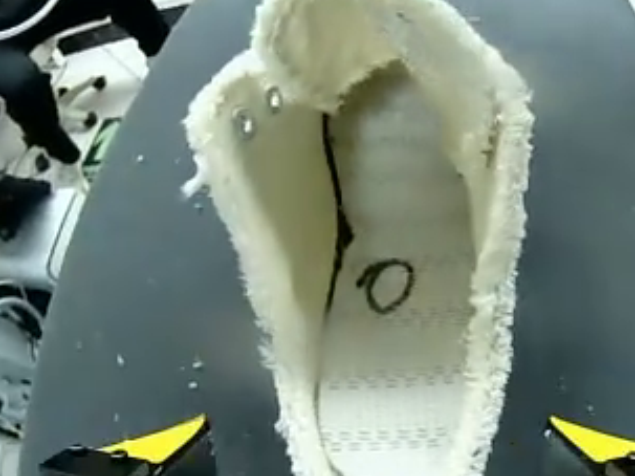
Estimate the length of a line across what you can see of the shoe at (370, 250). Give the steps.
Real span ≈ 8.0 cm
Edge pixels: (231, 241), (517, 261)
Span in pixels = √((517 − 231)² + (261 − 241)²) = 287 px
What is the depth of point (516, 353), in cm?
18.0
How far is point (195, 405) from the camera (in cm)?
17.4
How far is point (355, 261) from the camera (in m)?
0.188
